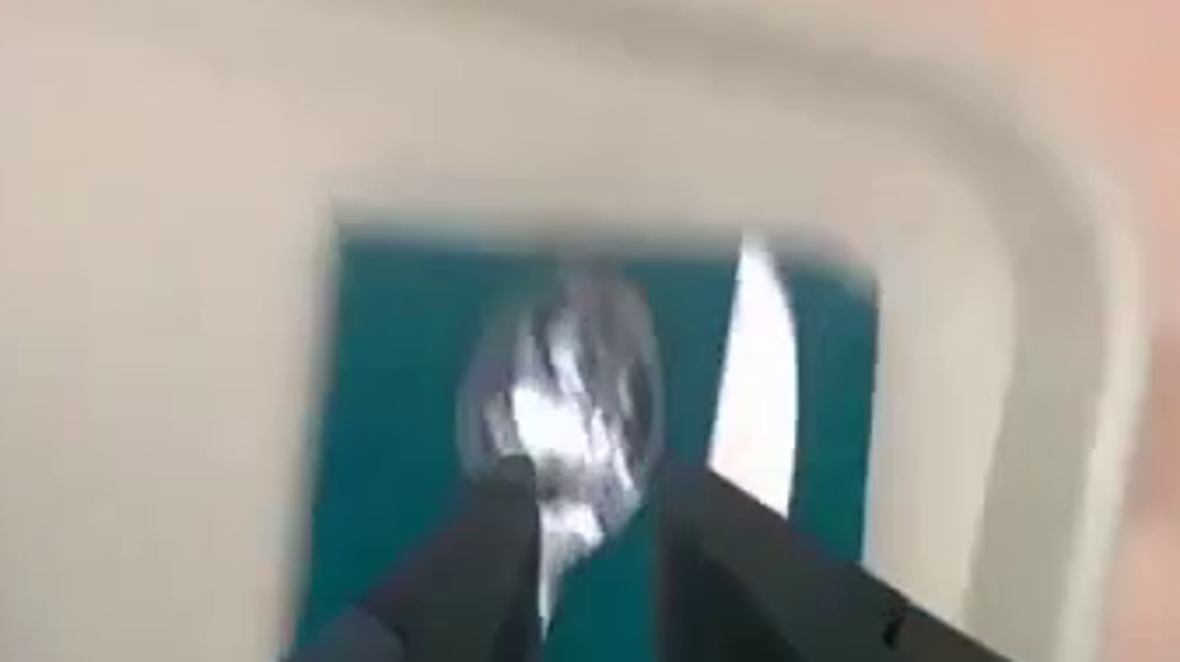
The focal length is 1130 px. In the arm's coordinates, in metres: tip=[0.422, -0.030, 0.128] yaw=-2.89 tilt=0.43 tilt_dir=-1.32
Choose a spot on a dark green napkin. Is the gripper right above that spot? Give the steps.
Dark green napkin: at (428, 285)
Spot straight below the gripper: (527, 472)
Gap right in the picture ≈ -0.022 m
Gap up in the picture ≈ 0.041 m
Picture right, in the arm's axes = (cos(yaw), sin(yaw)) = (cos(-2.89), sin(-2.89)) = (-0.969, -0.249)
Picture up, in the arm's axes = (-sin(yaw), cos(yaw)) = (0.249, -0.969)
Move = gap right × picture right + gap up × picture up = -0.022 × (-0.969, -0.249) + 0.041 × (0.249, -0.969) = (0.032, -0.034) m
Target = tip + move = (0.422, -0.030) + (0.032, -0.034) = (0.454, -0.064) m
Length of the move = √(0.032² + (-0.034)²) = 0.047 m
Lined up (within 0.02 m)? 0.047 ≥ 0.02, so no
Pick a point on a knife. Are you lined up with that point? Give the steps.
Knife: at (754, 415)
Spot straight below the gripper: (527, 472)
Gap right in the picture ≈ 0.050 m
Gap up in the picture ≈ 0.012 m
Picture right, in the arm's axes = (cos(yaw), sin(yaw)) = (cos(-2.89), sin(-2.89)) = (-0.969, -0.249)
Picture up, in the arm's axes = (-sin(yaw), cos(yaw)) = (0.249, -0.969)
Move = gap right × picture right + gap up × picture up = 0.050 × (-0.969, -0.249) + 0.012 × (0.249, -0.969) = (-0.045, -0.024) m
Target = tip + move = (0.422, -0.030) + (-0.045, -0.024) = (0.377, -0.054) m
Length of the move = √((-0.045)² + (-0.024)²) = 0.051 m
Lined up (within 0.02 m)? 0.051 ≥ 0.02, so no
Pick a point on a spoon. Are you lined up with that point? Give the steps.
Spoon: at (561, 380)
Spot straight below the gripper: (527, 472)
Gap right in the picture ≈ 0.007 m
Gap up in the picture ≈ 0.020 m
Picture right, in the arm's axes = (cos(yaw), sin(yaw)) = (cos(-2.89), sin(-2.89)) = (-0.969, -0.249)
Picture up, in the arm's axes = (-sin(yaw), cos(yaw)) = (0.249, -0.969)
Move = gap right × picture right + gap up × picture up = 0.007 × (-0.969, -0.249) + 0.020 × (0.249, -0.969) = (-0.002, -0.021) m
Target = tip + move = (0.422, -0.030) + (-0.002, -0.021) = (0.420, -0.051) m
Length of the move = √((-0.002)² + (-0.021)²) = 0.021 m
Lined up (within 0.02 m)? 0.021 ≥ 0.02, so no
